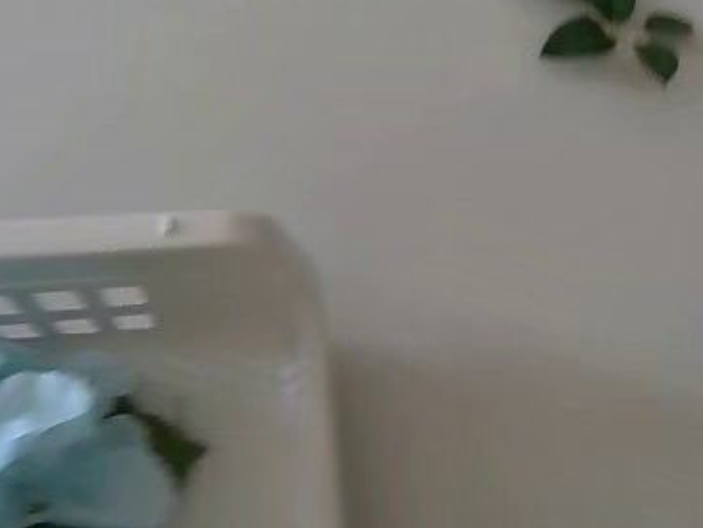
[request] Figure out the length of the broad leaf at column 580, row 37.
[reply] about 42 mm
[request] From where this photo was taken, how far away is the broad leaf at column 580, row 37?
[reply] about 487 mm
